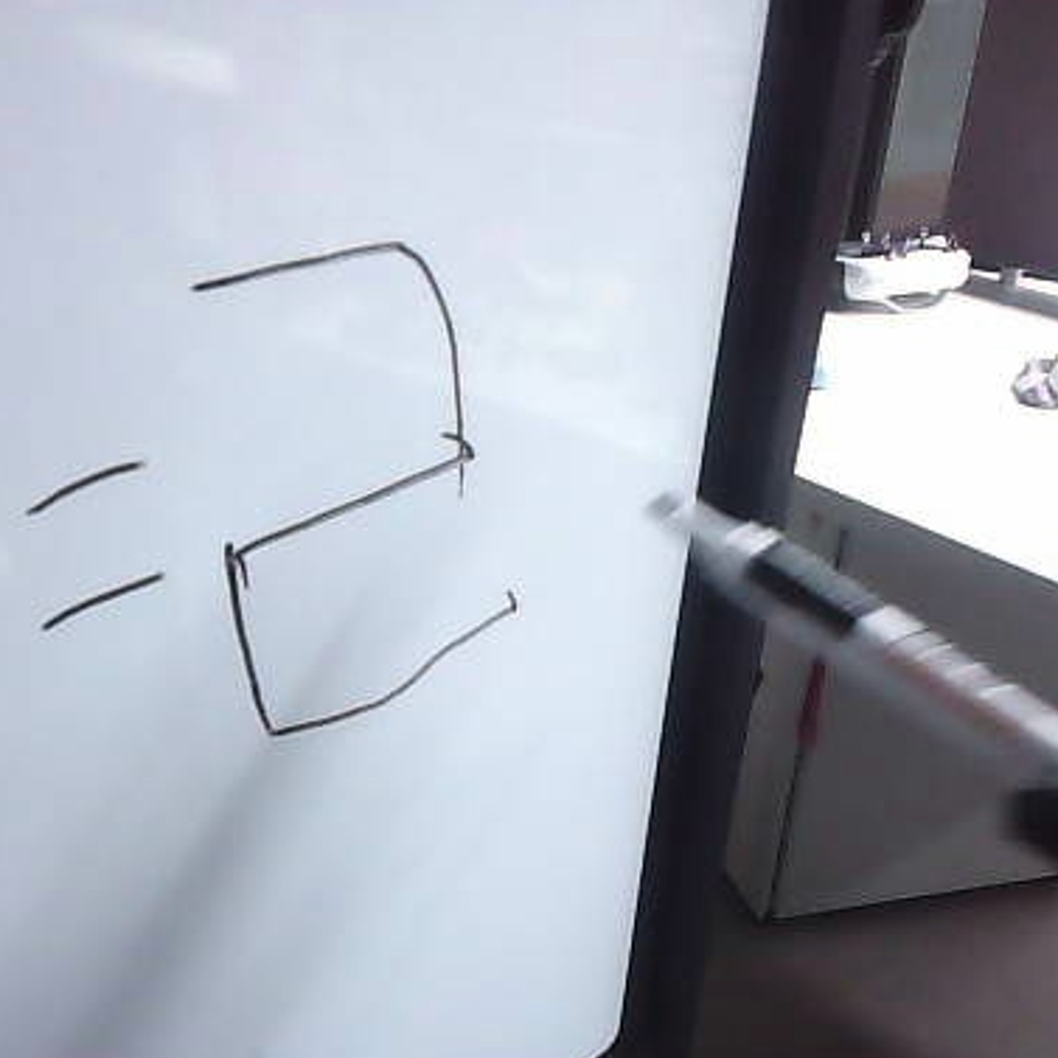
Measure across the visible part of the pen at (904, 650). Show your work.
Physical span ≈ 1.6 cm
Edge pixels: (881, 689), (921, 625)
Span in pixels = √((921 - 881)² + (689 - 625)²) = 75 px
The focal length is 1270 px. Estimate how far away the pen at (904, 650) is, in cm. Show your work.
Distance = focal length × physical span / span in pixels = 1270 × 1.6 / 75 = 27.1 cm
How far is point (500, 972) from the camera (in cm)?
48.2
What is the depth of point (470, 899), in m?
0.447
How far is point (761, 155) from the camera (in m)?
0.393
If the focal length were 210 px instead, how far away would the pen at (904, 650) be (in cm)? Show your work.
Distance = focal length × physical span / span in pixels = 210 × 1.6 / 75 = 4.5 cm
